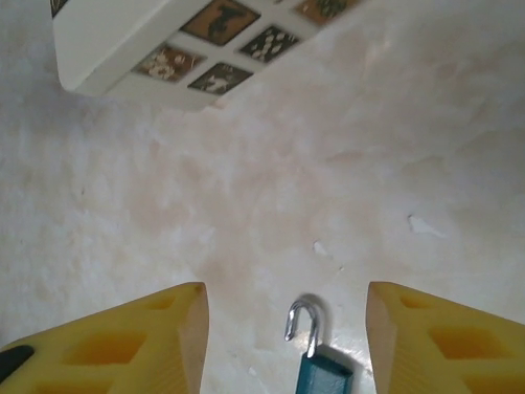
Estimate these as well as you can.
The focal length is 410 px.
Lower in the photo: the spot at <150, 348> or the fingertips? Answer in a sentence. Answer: In the photo, the spot at <150, 348> appears lower than the fingertips.
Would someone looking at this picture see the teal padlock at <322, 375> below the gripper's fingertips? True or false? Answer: True.
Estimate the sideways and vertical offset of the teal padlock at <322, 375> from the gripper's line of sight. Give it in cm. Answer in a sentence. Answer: Translate 1.7cm right and 10.4cm down.
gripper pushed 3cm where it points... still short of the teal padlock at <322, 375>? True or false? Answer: True.
